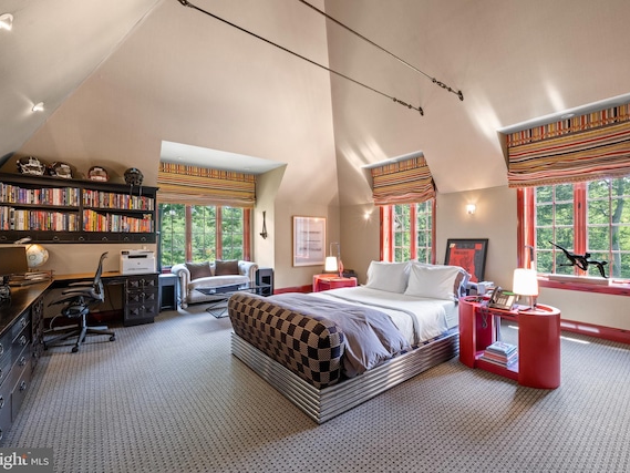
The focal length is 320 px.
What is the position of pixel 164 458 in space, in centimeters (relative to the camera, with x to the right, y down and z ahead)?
(-86, 128, 189)

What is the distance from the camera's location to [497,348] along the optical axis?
293 cm

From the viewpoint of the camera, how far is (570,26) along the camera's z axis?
280 centimetres

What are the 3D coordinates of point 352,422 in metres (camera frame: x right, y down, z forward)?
(0.26, 1.28, 2.19)

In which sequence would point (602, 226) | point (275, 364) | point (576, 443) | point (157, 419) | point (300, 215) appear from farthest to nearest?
point (300, 215), point (602, 226), point (275, 364), point (157, 419), point (576, 443)

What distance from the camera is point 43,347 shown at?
364 cm

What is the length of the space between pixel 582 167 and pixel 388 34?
2836 mm

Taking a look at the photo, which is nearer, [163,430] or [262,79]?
[163,430]

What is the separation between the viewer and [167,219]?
20.6 ft

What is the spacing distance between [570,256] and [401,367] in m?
2.79

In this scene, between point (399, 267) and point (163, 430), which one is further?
point (399, 267)

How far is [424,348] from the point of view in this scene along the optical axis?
9.72 feet

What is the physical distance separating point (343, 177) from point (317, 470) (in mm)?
5558

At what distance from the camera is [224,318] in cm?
509

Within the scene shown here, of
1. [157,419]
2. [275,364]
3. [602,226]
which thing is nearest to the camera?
[157,419]

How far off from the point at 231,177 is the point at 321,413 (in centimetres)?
547

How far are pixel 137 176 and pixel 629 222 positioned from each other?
6454mm

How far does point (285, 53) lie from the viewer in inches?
166

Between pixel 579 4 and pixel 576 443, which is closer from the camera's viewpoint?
pixel 576 443

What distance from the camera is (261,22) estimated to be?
12.6 feet

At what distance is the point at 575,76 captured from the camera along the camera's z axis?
3.13 meters

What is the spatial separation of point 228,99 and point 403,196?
334cm

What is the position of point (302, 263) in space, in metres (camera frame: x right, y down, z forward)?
(-0.24, 0.57, 6.96)
